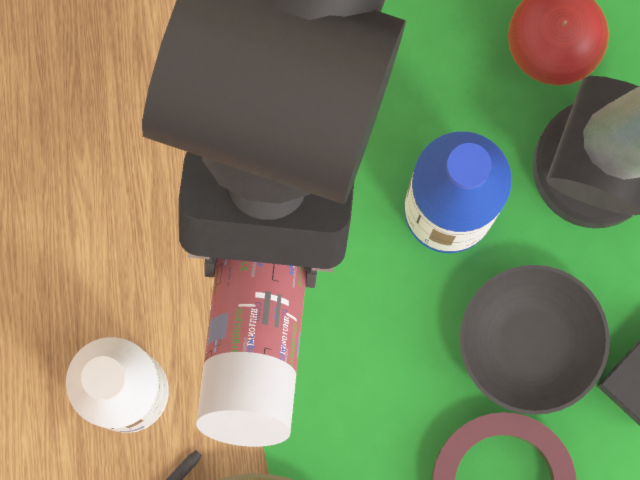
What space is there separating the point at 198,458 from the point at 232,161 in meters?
0.502

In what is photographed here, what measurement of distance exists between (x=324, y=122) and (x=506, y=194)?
0.386 metres

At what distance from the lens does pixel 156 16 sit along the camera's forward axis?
5.369ft

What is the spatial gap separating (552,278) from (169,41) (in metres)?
0.571

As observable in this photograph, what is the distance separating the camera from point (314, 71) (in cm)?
109.3

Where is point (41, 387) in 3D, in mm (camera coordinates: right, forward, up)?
(-217, 1600, -115)

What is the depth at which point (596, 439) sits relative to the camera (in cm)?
159.4

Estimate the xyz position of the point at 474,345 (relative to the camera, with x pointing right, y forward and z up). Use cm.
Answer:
(11.9, 158.6, -8.1)

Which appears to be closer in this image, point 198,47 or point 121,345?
point 198,47

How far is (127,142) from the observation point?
5.328 ft

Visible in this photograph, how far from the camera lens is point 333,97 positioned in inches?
42.98

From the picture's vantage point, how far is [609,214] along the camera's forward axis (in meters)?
1.580

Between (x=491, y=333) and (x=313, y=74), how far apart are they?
0.548 m

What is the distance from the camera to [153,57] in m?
1.632

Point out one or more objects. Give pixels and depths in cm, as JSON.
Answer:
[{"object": "bottle", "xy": [456, 191], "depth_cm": 142.4}]

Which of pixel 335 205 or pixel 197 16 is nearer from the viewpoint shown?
pixel 197 16

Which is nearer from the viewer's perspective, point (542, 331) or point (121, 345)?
point (121, 345)

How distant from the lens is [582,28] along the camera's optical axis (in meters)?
1.563
